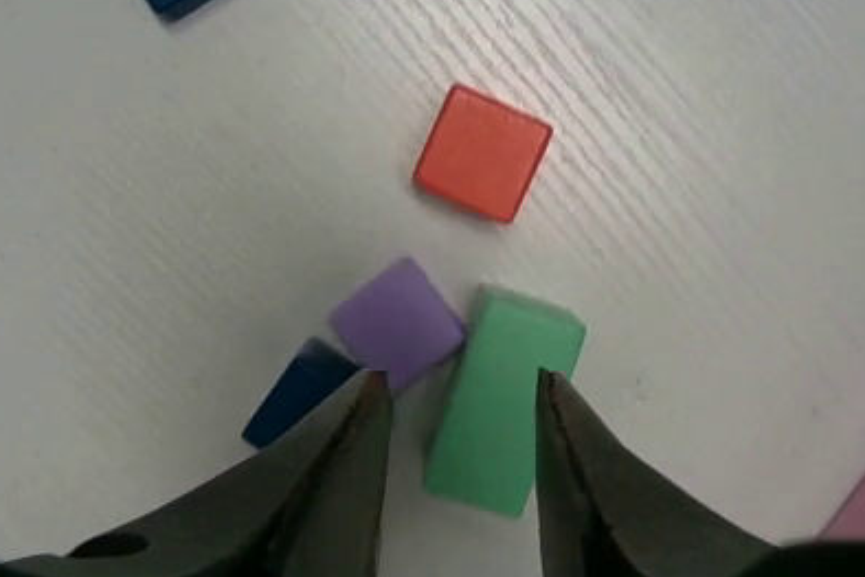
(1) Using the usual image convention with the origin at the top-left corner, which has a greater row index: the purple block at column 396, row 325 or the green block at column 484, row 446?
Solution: The green block
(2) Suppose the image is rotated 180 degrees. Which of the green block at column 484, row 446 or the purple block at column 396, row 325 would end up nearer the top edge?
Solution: The green block
